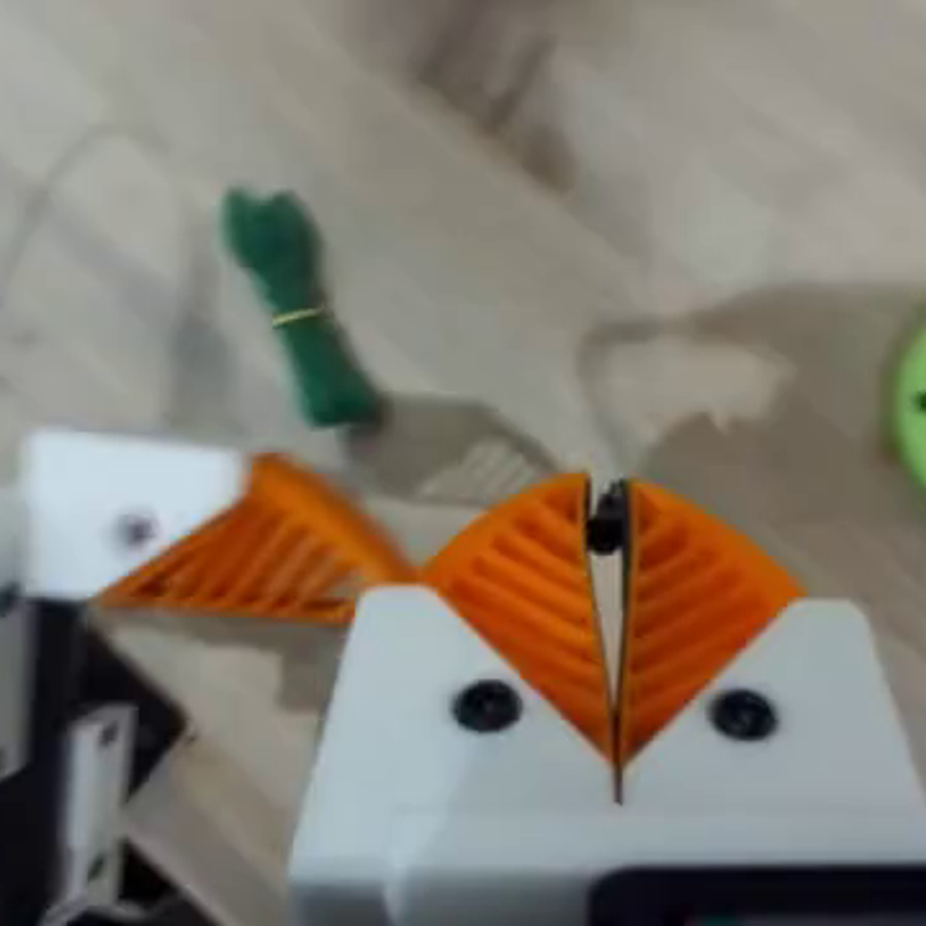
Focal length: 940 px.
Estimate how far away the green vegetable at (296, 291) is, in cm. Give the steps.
Real size ≈ 10.0 cm
Opposite edges: (250, 188), (356, 425)
Size in the image = sqrt((356 - 250)^2 + (425 - 188)^2) = 260 px
Distance from the camera = focal length * real size / size in the image = 940 * 10.0 / 260 = 36.2 cm
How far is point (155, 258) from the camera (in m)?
0.40
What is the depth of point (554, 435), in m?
0.38
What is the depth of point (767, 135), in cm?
35.6
